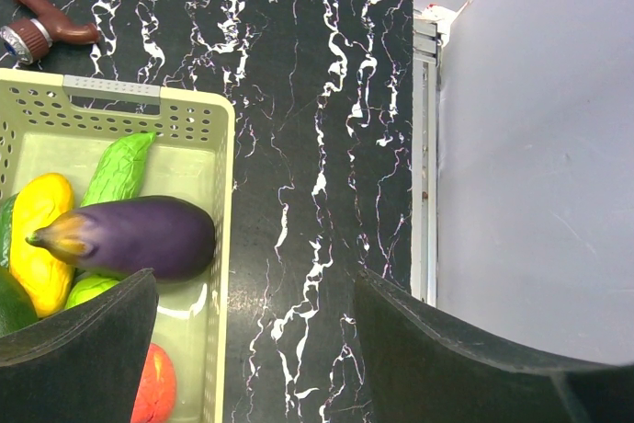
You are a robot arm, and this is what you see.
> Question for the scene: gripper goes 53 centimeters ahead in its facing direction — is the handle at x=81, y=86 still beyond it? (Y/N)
N
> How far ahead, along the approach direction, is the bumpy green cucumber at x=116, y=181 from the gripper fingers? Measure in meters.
0.175 meters along the approach axis.
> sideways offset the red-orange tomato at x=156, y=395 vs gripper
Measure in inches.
Roughly 3.0 inches to the left.
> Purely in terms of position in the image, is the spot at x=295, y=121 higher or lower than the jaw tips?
The spot at x=295, y=121 is higher in the image.
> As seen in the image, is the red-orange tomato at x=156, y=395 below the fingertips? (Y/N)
Y.
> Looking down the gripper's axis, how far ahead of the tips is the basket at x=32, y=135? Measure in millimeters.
Looks like 240 millimeters.
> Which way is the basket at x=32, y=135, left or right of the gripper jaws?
Looks like left.
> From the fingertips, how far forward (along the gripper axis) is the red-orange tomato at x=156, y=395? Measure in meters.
About 0.014 meters along the axis.
